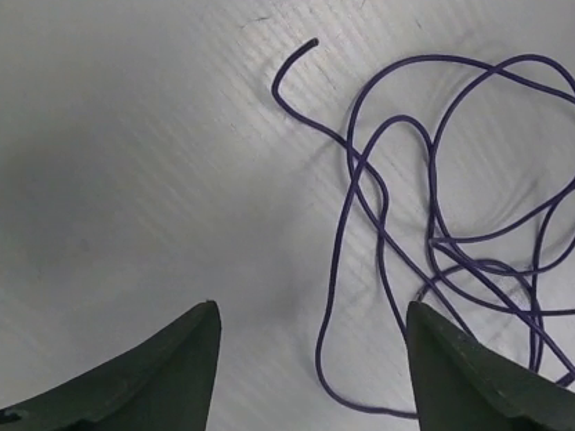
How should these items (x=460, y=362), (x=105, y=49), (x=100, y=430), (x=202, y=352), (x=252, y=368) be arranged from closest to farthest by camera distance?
(x=100, y=430)
(x=460, y=362)
(x=202, y=352)
(x=105, y=49)
(x=252, y=368)

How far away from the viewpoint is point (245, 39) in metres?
0.162

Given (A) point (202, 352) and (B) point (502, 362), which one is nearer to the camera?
(B) point (502, 362)

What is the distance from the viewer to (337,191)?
0.575 ft

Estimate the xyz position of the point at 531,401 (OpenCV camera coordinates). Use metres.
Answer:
(0.036, 0.028, 0.077)

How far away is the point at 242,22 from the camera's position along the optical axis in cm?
16.1

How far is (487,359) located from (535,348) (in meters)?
0.123

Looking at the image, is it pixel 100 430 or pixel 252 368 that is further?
pixel 252 368

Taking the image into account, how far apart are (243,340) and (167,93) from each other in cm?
8.2

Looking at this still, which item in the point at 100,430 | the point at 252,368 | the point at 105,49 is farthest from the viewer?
the point at 252,368

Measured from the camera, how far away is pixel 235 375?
182 mm

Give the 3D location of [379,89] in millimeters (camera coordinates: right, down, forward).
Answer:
(29, -39, 171)

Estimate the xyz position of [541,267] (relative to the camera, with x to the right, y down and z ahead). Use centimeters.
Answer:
(9.4, 1.9, 19.5)

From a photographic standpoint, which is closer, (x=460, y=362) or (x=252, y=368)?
(x=460, y=362)

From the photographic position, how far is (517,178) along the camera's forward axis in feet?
0.610

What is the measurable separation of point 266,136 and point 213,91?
20 millimetres

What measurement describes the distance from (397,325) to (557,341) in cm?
6.9

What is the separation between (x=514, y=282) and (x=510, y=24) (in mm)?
89

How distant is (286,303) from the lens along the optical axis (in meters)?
0.180

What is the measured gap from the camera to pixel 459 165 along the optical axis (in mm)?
181

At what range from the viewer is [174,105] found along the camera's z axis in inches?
6.37

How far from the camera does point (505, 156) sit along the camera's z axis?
18.3 centimetres

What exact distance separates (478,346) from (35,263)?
128 mm
